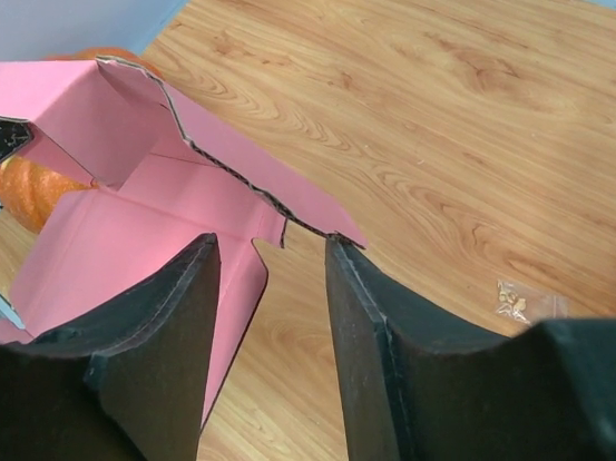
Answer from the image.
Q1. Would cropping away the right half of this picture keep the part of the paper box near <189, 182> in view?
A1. Yes

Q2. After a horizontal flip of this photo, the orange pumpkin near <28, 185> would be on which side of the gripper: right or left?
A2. Right

